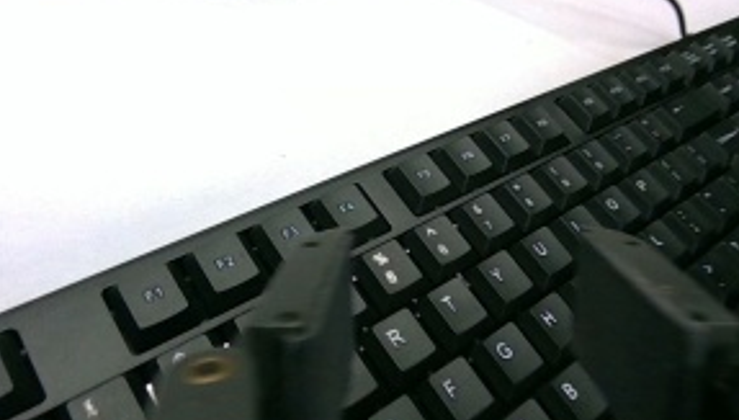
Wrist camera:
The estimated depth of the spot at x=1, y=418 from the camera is 12.2 centimetres.
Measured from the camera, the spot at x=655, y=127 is 21.5 centimetres away.
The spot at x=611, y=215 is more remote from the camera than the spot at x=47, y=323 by 4.9 centimetres.
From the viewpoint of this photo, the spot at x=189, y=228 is 17.8 centimetres away.
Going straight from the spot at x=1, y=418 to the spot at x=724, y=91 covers 28.5 centimetres.
